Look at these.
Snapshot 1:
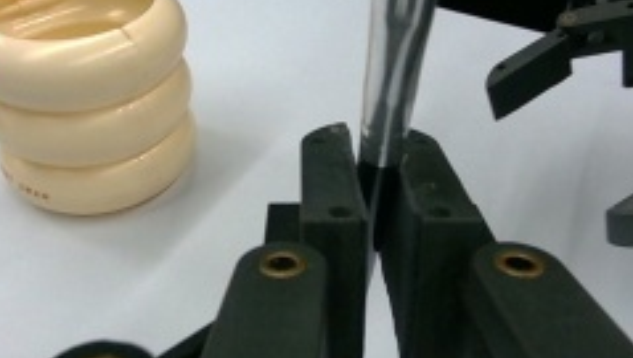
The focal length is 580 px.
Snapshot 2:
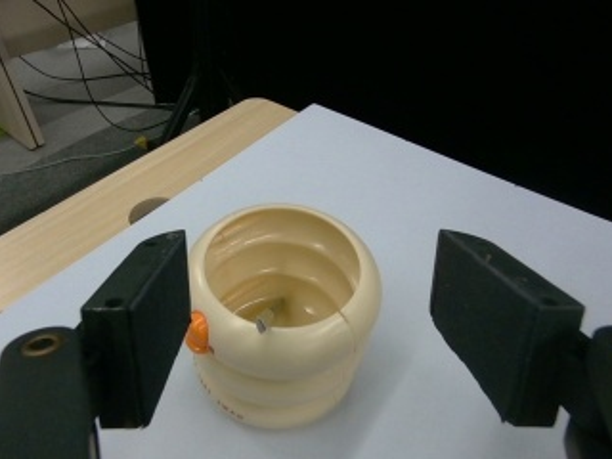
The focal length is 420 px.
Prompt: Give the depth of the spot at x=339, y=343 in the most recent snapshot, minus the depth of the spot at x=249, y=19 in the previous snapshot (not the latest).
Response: -10.9 inches

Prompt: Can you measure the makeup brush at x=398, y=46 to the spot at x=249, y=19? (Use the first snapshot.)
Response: 16.1 inches

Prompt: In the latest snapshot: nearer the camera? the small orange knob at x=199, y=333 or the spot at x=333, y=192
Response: the small orange knob at x=199, y=333

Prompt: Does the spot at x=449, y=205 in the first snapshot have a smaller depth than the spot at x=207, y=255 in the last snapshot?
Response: yes

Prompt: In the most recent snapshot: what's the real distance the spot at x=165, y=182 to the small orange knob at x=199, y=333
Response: 10.9 inches

